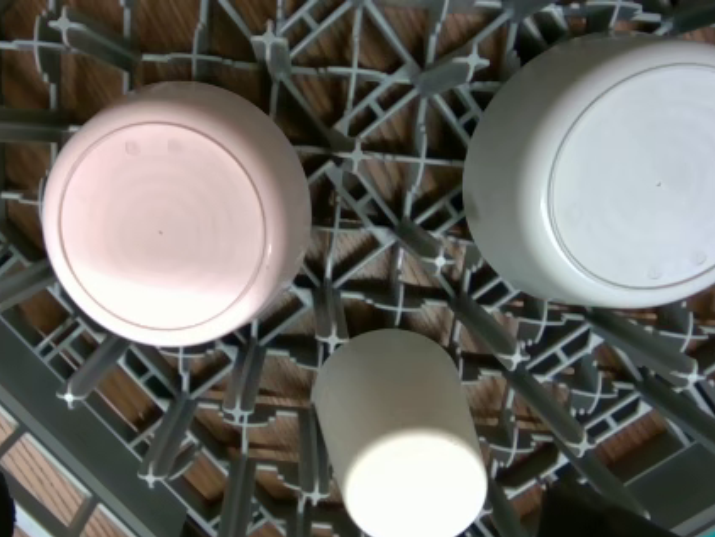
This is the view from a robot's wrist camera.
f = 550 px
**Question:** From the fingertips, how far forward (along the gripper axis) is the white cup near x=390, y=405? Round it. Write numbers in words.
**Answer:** Eleven centimetres

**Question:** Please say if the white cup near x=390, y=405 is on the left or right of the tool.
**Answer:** Right

